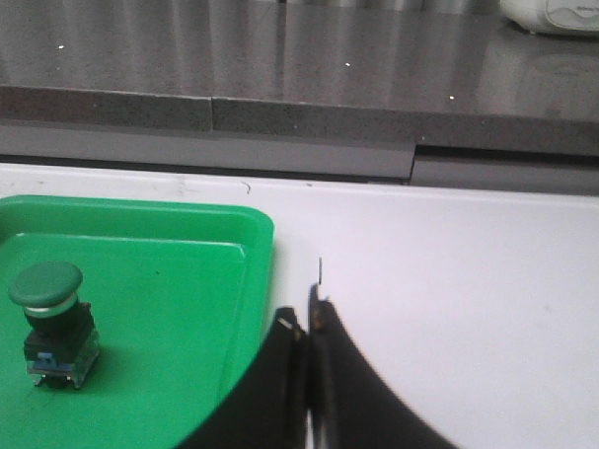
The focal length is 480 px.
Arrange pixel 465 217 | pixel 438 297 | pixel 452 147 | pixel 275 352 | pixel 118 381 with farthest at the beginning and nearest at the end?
pixel 452 147, pixel 465 217, pixel 438 297, pixel 118 381, pixel 275 352

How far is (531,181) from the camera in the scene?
0.56 metres

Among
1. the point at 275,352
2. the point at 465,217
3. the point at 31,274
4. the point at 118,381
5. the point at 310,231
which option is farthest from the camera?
the point at 465,217

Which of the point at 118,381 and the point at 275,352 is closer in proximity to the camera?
the point at 275,352

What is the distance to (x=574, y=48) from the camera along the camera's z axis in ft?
2.61

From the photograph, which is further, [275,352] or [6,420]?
[6,420]

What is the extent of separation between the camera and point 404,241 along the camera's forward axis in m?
0.47

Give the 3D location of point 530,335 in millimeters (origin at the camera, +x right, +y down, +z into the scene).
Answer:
(173, 82, 370)

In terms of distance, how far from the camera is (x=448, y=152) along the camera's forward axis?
0.55 metres

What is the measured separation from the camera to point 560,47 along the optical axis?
0.80m

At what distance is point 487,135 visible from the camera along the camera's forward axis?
516 millimetres

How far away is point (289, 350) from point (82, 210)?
0.40 m

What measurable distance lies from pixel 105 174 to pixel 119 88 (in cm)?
10.0

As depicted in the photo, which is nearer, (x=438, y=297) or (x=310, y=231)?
(x=438, y=297)

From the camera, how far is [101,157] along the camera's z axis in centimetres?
56.4

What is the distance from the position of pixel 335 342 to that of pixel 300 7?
1029 millimetres

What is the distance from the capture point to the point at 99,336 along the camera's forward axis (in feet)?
1.07

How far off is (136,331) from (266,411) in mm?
301

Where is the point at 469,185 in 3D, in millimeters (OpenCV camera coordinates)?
(198, -46, 570)

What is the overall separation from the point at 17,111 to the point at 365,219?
0.39 metres

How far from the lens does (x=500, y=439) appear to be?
0.29m

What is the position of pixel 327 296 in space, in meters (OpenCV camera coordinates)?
(0.022, 0.058, 0.395)

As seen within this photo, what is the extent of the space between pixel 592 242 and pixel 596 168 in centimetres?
11.4
